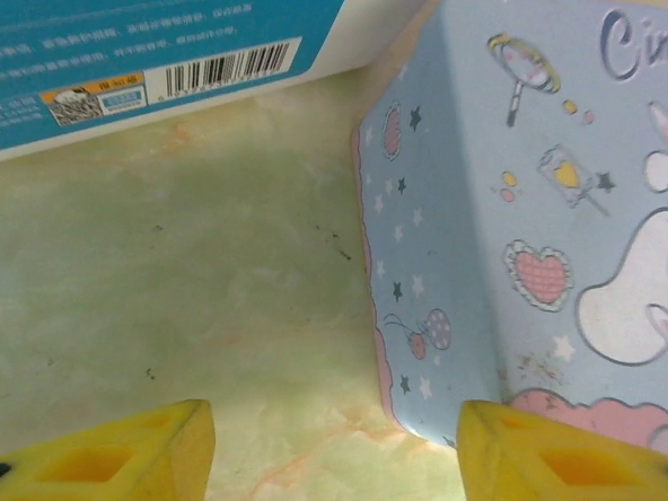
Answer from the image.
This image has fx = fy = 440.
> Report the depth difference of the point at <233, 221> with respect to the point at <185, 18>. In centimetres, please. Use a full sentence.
How much farther the point at <233, 221> is than the point at <185, 18> from the camera: 5.5 cm.
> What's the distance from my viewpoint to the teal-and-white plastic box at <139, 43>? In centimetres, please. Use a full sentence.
The teal-and-white plastic box at <139, 43> appears at a camera distance of 10.5 cm.
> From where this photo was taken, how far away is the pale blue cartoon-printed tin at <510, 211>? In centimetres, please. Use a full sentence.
The camera is separated from the pale blue cartoon-printed tin at <510, 211> by 10.4 cm.
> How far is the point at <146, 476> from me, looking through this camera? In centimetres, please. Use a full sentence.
The depth of the point at <146, 476> is 6.2 cm.
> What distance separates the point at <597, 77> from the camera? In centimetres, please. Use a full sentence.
The point at <597, 77> appears at a camera distance of 12.2 cm.
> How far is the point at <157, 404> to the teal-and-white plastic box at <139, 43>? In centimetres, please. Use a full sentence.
The 3D distance between the point at <157, 404> and the teal-and-white plastic box at <139, 43> comes to 10.5 cm.
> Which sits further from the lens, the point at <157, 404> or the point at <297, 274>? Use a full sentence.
As for the point at <297, 274> and the point at <157, 404>, the farther away is the point at <297, 274>.
